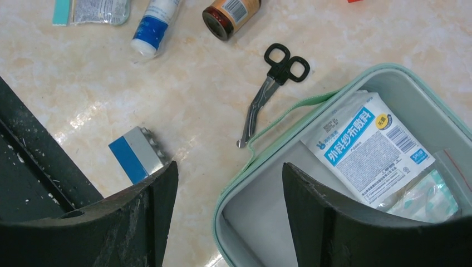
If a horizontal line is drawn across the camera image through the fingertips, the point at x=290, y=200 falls below it.
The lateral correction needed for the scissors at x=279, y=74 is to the right.
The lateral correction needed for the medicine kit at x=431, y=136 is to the right.
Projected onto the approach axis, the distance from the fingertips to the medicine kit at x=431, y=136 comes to 85 millimeters.
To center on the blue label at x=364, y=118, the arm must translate right.
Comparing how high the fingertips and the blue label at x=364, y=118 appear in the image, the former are lower.
